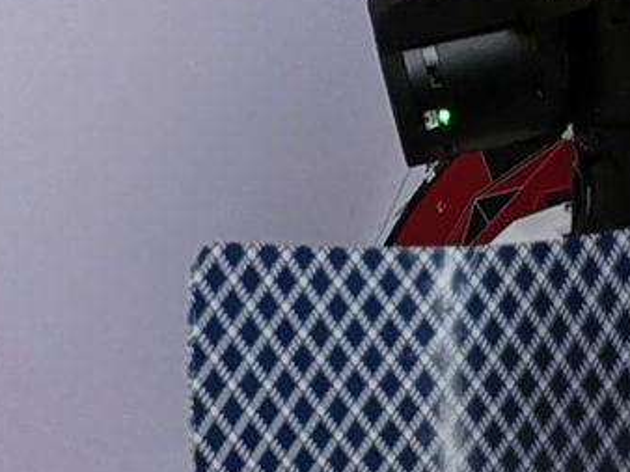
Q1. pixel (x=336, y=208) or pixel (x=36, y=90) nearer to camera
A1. Closer: pixel (x=36, y=90)

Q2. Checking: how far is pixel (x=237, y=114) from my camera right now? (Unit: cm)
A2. About 63.1 cm.

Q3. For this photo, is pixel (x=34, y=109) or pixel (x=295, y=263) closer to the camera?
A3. Pixel (x=295, y=263) is closest.

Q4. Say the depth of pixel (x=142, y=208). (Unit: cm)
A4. 59.7 cm from the camera.

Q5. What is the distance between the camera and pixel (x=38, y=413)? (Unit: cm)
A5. Roughly 55.9 cm.

